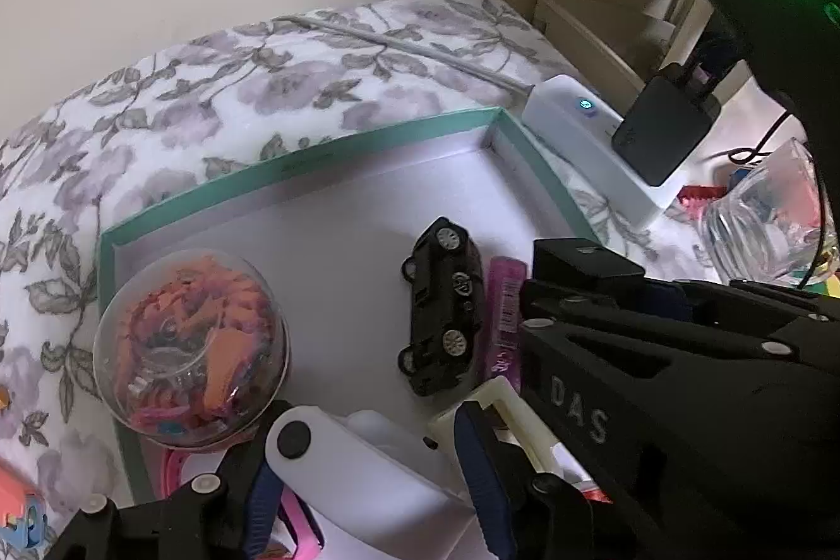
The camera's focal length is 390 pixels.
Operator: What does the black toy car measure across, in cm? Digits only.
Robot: 3.1
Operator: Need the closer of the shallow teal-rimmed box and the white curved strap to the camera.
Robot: white curved strap
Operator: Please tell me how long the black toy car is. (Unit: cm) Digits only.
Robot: 7.1
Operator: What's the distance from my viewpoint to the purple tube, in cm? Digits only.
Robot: 16.4
